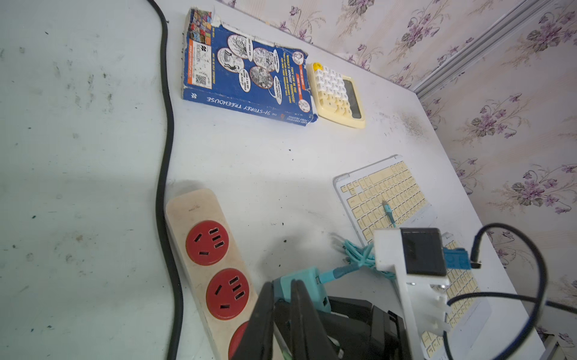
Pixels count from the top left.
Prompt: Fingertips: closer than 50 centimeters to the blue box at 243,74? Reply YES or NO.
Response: YES.

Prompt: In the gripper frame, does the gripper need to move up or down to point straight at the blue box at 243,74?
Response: Up.

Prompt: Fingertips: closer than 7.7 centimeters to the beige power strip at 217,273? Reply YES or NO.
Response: NO.

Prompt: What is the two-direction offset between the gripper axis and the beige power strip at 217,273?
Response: Left by 5.8 centimeters, down by 6.0 centimeters.

